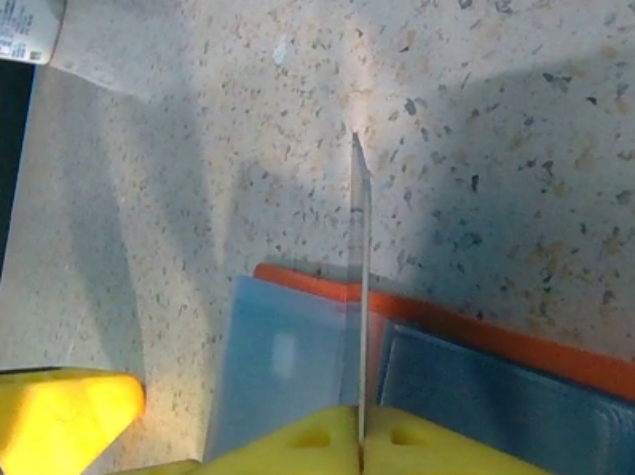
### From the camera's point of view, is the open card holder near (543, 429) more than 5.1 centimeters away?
yes

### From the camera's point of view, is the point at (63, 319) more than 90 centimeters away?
no

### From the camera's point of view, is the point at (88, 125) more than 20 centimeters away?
yes

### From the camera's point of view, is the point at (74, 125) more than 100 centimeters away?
no

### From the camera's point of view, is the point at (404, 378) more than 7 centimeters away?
yes

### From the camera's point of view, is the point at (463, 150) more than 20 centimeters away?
no

